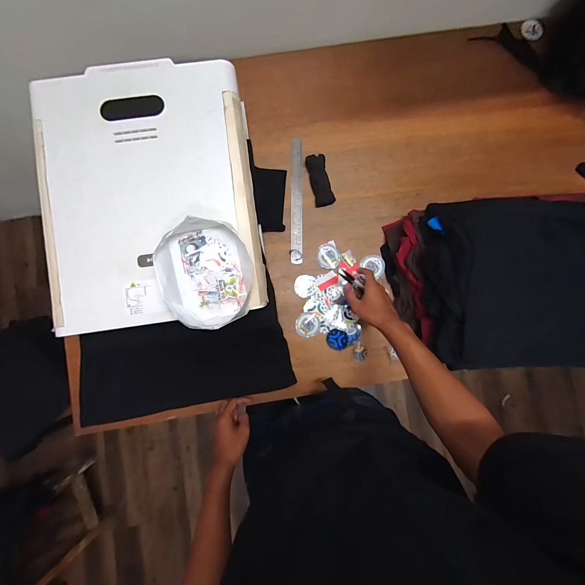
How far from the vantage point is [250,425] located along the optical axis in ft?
2.01

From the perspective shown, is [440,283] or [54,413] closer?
[440,283]

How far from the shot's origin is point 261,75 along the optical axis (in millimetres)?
710

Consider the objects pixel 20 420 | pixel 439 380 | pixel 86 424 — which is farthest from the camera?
pixel 20 420

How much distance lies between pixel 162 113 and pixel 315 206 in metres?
0.38

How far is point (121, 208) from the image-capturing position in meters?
0.54

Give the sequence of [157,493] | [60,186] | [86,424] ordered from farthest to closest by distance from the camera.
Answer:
[157,493] → [86,424] → [60,186]

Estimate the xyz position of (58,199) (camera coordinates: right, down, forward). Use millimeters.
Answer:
(-452, -180, 543)

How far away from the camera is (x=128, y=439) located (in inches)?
56.72

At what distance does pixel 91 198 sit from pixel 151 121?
192mm

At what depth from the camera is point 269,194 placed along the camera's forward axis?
0.72 meters

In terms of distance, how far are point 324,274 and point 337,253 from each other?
64 millimetres

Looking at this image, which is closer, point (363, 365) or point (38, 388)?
point (363, 365)

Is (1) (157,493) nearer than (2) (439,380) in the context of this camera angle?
No

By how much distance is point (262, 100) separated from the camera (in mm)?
714

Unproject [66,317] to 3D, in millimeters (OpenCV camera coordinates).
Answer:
(-434, 48, 538)

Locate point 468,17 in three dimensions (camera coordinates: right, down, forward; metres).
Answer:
(0.497, -0.776, 0.796)

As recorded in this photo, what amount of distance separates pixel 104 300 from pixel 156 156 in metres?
0.30

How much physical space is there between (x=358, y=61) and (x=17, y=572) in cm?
220.7

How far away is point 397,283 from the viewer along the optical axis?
0.69m

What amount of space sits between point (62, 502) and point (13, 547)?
0.18 metres

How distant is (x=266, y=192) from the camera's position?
720mm

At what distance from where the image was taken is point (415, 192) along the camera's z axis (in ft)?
2.41
